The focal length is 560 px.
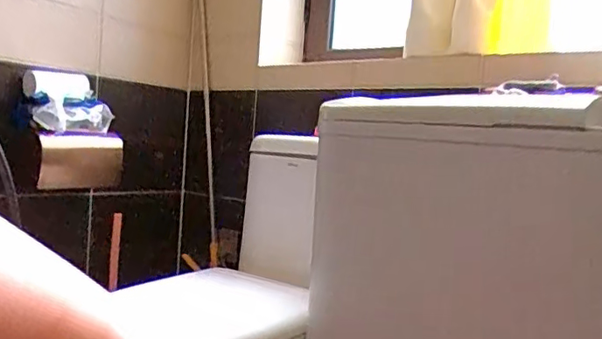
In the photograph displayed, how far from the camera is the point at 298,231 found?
1414 millimetres

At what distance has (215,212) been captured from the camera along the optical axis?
5.411 ft

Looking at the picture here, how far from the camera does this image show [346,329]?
1.16m

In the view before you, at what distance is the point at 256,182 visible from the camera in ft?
4.63

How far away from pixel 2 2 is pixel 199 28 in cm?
75.1

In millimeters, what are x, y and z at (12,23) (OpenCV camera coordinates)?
(-763, -388, 1473)

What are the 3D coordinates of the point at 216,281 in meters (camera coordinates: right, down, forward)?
(-0.174, 0.232, 1.148)

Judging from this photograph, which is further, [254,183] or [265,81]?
[265,81]

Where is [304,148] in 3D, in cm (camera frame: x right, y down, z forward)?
(0.6, -4.5, 116.9)

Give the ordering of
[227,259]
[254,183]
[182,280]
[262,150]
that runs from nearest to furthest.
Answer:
[182,280], [262,150], [254,183], [227,259]

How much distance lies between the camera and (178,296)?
1.17 meters

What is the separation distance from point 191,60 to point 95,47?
1.855 feet

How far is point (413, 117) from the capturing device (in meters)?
0.77

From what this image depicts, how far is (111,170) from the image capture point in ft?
4.78

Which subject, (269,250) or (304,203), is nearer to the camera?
(304,203)

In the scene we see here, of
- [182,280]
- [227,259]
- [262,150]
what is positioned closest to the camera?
[182,280]

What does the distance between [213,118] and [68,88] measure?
45.3cm

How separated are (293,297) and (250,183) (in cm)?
43.2

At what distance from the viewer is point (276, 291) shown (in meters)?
1.10

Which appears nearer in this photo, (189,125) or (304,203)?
(304,203)

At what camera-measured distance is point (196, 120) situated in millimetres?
1752

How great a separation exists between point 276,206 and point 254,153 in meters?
0.16

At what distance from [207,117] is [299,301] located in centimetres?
78.9
